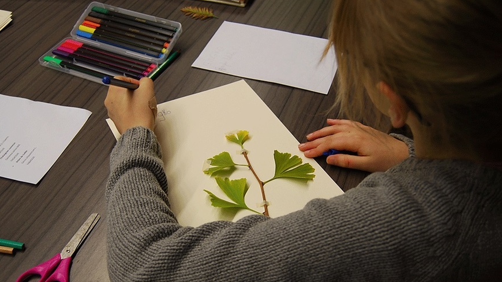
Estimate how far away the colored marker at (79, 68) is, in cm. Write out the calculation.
Edge pixels: (43, 57), (103, 77)
Physical span across the view ≈ 13.3 cm
Span in the image = √((103 − 43)² + (77 − 57)²) = 63 px
Focal length ≈ 430 px
Distance = focal length × physical span ÷ span in the image = 430 × 13.3 ÷ 63 = 90.8 cm
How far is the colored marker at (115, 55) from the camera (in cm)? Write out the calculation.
Edge pixels: (65, 41), (153, 67)
Physical span across the view ≈ 19.5 cm
Span in the image = √((153 − 65)² + (67 − 41)²) = 92 px
Distance = focal length × physical span ÷ span in the image = 430 × 19.5 ÷ 92 = 91.1 cm
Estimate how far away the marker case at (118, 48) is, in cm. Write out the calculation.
Edge pixels: (38, 60), (181, 24)
Physical span across the view ≈ 30.9 cm
Span in the image = √((181 − 38)² + (60 − 24)²) = 147 px
Distance = focal length × physical span ÷ span in the image = 430 × 30.9 ÷ 147 = 90.4 cm
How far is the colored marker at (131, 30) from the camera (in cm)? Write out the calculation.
Edge pixels: (83, 22), (171, 42)
Physical span across the view ≈ 19.6 cm
Span in the image = √((171 − 83)² + (42 − 22)²) = 90 px
Distance = focal length × physical span ÷ span in the image = 430 × 19.6 ÷ 90 = 93.6 cm
